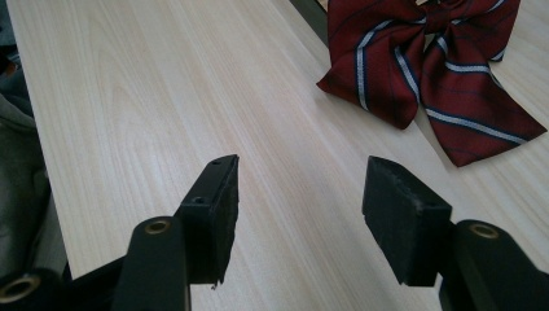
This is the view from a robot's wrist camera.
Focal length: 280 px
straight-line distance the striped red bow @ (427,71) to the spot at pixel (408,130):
0.039 meters
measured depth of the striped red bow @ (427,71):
0.180 meters
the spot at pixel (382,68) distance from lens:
0.171 meters
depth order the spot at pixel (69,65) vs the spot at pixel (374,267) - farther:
the spot at pixel (69,65)
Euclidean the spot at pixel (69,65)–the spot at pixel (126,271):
0.254 meters
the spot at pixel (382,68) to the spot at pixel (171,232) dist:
0.155 meters
